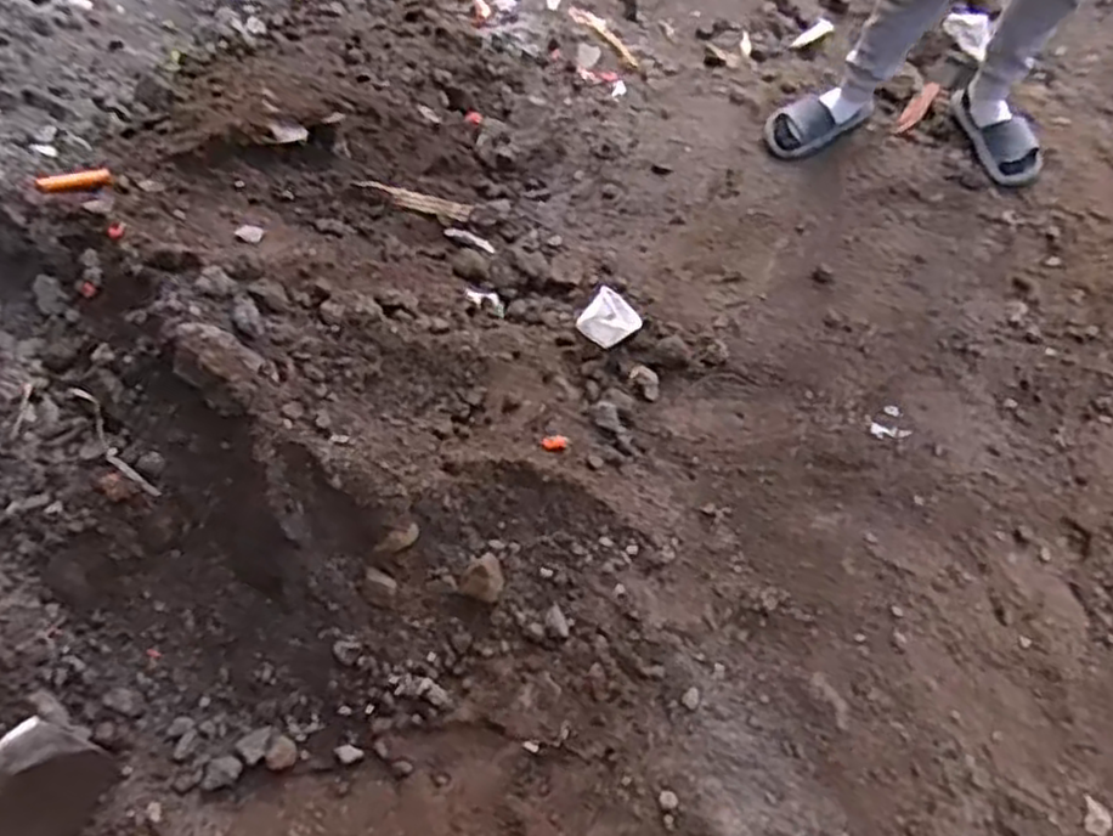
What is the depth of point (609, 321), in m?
1.587
